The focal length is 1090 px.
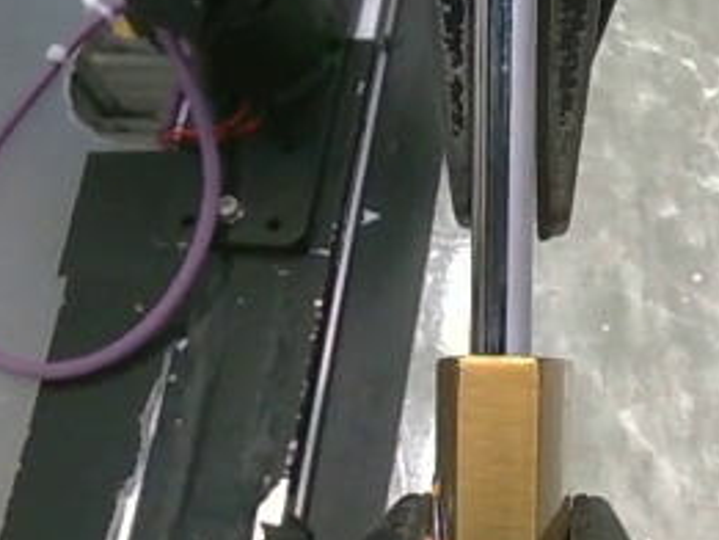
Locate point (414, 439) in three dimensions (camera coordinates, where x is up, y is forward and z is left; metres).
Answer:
(-0.069, 0.442, -0.023)

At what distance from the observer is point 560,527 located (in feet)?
0.379

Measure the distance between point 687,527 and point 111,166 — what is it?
1.023ft

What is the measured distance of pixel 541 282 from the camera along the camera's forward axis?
0.462m

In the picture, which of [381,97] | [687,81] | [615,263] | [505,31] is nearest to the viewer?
[505,31]

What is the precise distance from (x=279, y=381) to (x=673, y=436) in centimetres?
16.7

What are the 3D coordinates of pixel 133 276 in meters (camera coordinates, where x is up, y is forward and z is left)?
(-0.004, 0.505, 0.098)

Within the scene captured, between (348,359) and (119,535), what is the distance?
0.117 metres

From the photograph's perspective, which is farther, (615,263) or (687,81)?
(687,81)

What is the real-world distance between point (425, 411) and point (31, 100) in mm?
259

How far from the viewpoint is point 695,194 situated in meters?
0.462

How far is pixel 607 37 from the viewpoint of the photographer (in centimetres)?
51.0

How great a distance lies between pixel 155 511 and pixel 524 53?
0.356 m

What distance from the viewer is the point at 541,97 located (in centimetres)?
15.1

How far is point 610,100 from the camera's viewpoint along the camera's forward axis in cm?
49.5

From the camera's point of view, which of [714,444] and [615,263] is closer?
[714,444]

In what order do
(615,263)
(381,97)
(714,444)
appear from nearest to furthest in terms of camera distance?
(714,444) → (615,263) → (381,97)

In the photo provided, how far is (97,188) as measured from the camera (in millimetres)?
533

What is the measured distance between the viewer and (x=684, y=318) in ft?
1.432

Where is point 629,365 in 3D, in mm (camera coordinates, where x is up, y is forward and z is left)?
(-39, 433, -110)

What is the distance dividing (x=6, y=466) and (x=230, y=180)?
6.16 inches

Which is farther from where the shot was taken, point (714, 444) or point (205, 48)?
point (205, 48)

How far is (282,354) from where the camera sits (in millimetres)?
474
